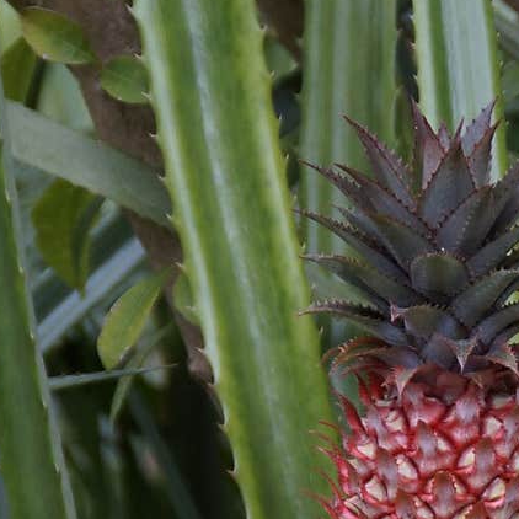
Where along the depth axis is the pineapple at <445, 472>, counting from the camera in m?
Depth: 0.860 m.
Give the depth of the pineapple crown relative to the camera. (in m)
Approximately 0.865 m.
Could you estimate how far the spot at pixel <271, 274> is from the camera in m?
0.988 m or so.
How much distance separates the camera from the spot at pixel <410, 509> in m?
Roughly 0.870 m from the viewpoint.
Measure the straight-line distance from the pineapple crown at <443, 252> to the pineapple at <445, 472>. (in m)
It comes to 0.085 m.
